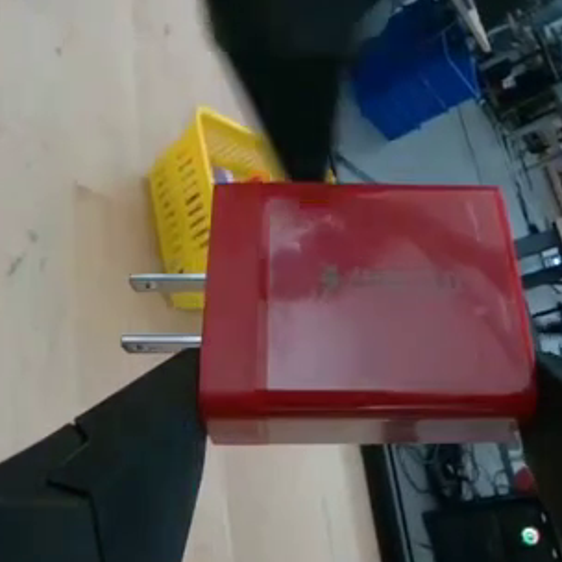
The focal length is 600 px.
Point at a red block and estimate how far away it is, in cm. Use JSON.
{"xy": [366, 348], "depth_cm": 9.5}
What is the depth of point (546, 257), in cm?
287.3
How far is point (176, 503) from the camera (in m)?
0.085
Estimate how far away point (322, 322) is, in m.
0.097
